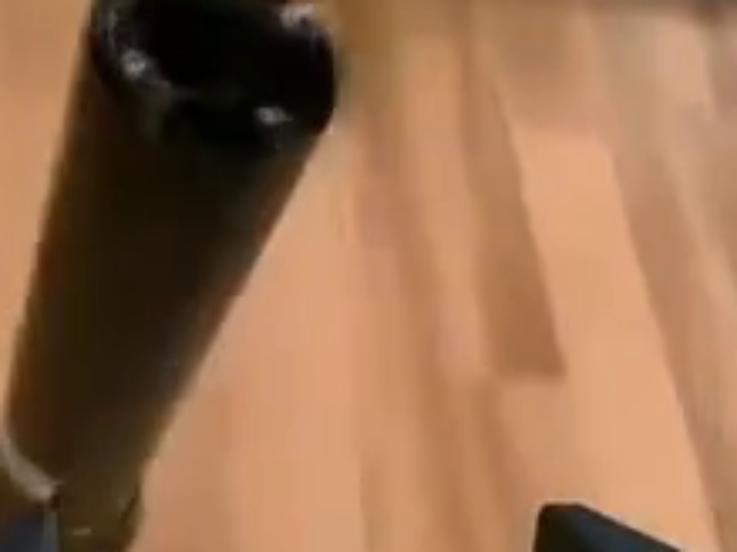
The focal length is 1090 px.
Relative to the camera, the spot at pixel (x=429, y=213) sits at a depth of 44.0 cm.
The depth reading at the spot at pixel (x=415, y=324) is 40.9 cm.
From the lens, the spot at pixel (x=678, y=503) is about 40.7 cm away.
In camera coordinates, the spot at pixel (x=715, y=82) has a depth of 55.4 cm.
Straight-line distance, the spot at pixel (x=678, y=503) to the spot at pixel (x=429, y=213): 14.2 cm.
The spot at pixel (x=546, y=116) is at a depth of 49.8 cm.
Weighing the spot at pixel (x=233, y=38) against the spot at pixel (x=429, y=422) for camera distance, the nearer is the spot at pixel (x=233, y=38).
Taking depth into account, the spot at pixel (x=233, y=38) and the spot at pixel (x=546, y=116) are 32.2 cm apart.
